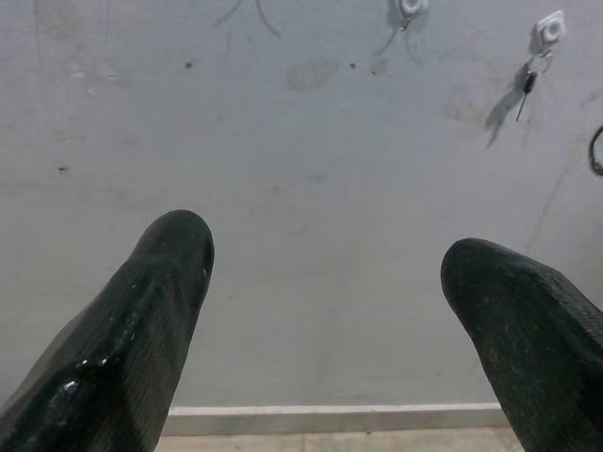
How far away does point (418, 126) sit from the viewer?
2.140 feet

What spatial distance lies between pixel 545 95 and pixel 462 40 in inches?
7.67

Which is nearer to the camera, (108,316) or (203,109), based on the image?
(108,316)

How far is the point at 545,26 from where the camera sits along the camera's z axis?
60.5 centimetres

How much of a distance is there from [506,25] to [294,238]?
0.488 metres

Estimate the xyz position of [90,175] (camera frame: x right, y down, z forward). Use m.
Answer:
(-0.337, -0.077, 0.601)

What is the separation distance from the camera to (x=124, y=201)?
2.067 feet

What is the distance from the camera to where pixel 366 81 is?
0.603m

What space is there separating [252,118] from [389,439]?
2.870 feet

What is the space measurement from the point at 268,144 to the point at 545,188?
1.812 ft

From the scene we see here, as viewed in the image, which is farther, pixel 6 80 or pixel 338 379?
pixel 338 379

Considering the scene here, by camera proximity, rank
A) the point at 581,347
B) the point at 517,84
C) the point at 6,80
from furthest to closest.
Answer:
the point at 517,84
the point at 6,80
the point at 581,347

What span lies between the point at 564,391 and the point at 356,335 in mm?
826

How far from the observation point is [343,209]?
0.702 metres

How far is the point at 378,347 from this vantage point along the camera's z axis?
881mm

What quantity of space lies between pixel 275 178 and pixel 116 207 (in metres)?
0.267

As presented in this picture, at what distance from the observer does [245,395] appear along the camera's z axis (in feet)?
2.914

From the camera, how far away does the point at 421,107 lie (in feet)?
2.089

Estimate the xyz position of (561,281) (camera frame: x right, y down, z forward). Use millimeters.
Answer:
(49, 11, 73)

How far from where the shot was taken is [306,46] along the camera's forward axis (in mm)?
567

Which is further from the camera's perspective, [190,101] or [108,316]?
[190,101]

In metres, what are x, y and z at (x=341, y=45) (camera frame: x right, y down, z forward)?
(0.053, -0.268, 0.574)

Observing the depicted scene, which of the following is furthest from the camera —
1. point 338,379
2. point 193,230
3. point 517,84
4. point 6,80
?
point 338,379
